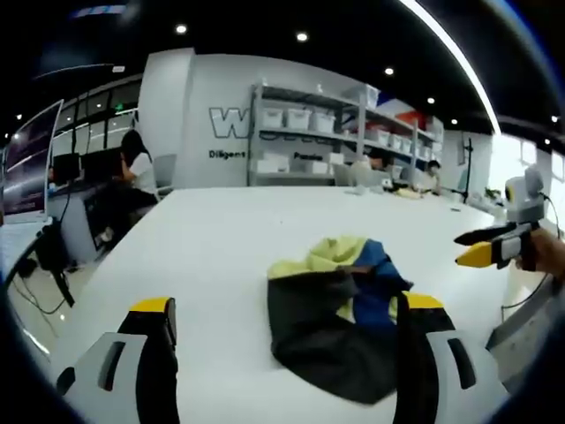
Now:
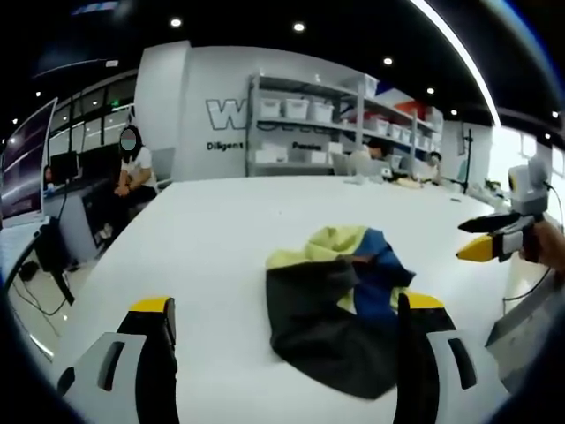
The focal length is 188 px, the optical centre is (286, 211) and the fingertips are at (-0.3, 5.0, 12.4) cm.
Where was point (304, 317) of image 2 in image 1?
[304, 325]
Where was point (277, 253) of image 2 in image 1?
[279, 263]
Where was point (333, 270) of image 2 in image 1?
[333, 280]
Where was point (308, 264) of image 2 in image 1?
[309, 274]
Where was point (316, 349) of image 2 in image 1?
[316, 356]
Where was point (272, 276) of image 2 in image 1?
[274, 285]
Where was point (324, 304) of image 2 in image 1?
[324, 313]
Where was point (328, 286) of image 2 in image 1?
[328, 296]
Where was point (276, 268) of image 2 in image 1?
[278, 277]
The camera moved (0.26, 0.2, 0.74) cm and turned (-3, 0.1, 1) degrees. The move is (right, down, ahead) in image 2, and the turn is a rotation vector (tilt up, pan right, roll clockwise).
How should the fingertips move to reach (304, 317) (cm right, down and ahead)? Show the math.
In image 1: (304, 325)
Lens distortion: too large to triangulate
Depth ≈ 18.6 cm
Right of the camera ≈ 2.0 cm
Down from the camera ≈ 11.9 cm
From the fingertips = (right, down, depth) - fingertips = (2.0, 11.9, 18.6) - (-0.3, 5.0, 12.4) = (2.3, 6.9, 6.2) cm
Between the fingers? no
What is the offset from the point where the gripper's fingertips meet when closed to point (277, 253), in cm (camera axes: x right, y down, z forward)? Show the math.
In image 1: (279, 263)
Lens distortion: small
Corrected for the turn = (279, 263) rotated by (3, -0.1, -1) degrees = (280, 253)
Parallax in x = 280 - 277 = 3 px, too small to triangulate
Depth ≈ 29.1 cm
Right of the camera = (x - centre x) × depth / focal length = (277 - 286) × 29.1 / 188 = -1.4 cm
Down from the camera = (y - centre y) × depth / focal length = (253 - 211) × 29.1 / 188 = 6.5 cm
From the fingertips = (right, down, depth) - fingertips = (-1.4, 6.5, 29.1) - (-0.3, 5.0, 12.4) = (-1.1, 1.5, 16.7) cm
Between the fingers? no
